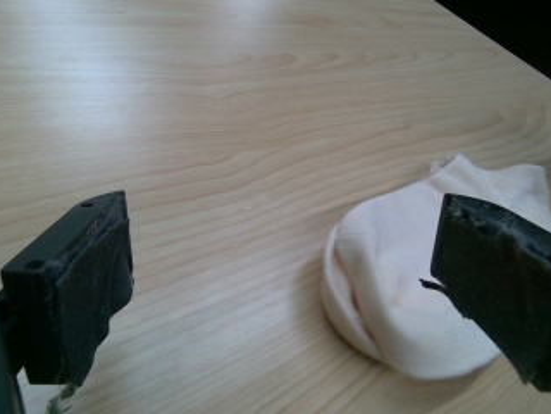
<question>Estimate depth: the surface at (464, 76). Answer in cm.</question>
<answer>40.2 centimetres</answer>
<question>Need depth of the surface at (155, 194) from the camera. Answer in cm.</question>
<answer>16.5 centimetres</answer>
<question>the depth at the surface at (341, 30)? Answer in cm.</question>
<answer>37.4 centimetres</answer>
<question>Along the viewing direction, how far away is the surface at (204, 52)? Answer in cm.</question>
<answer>25.8 centimetres</answer>
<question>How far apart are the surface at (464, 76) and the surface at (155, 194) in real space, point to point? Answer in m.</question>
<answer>0.367 metres</answer>
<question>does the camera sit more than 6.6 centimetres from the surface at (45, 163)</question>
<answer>Yes</answer>
